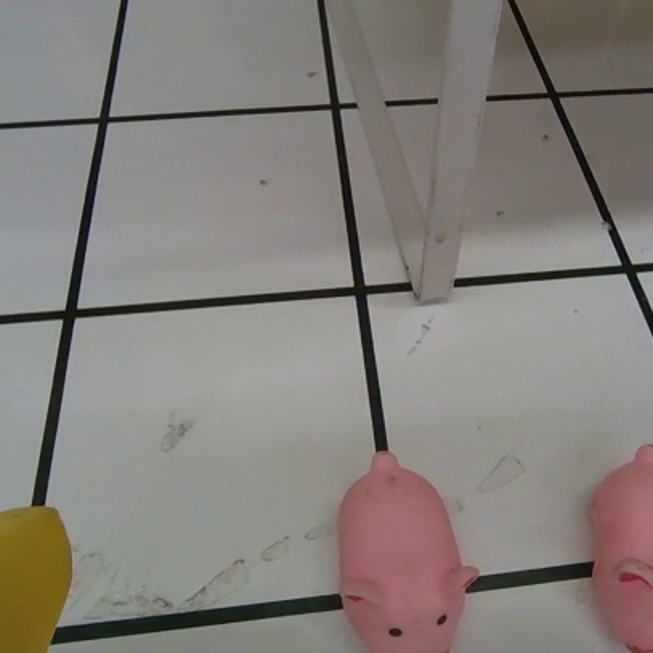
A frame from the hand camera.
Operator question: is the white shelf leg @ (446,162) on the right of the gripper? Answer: yes
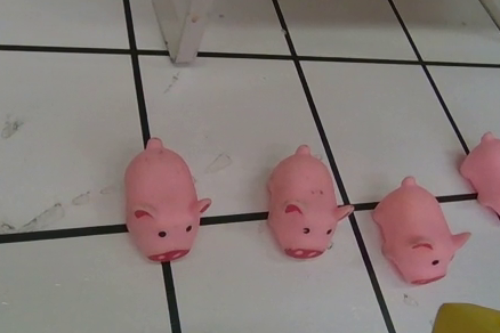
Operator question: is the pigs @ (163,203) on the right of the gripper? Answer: no
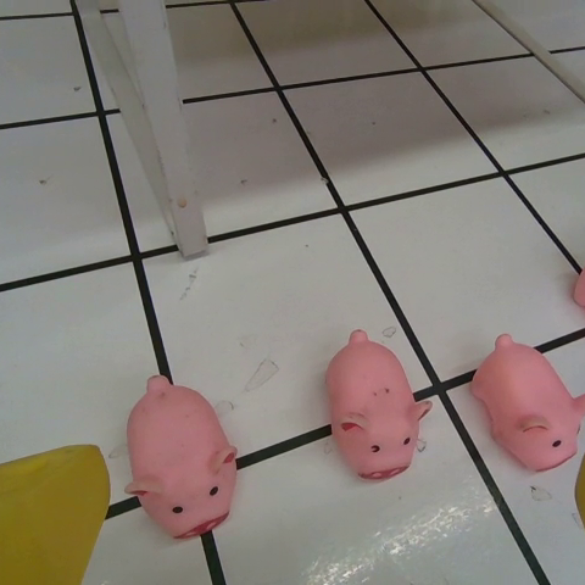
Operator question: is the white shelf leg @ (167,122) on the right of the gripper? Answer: no
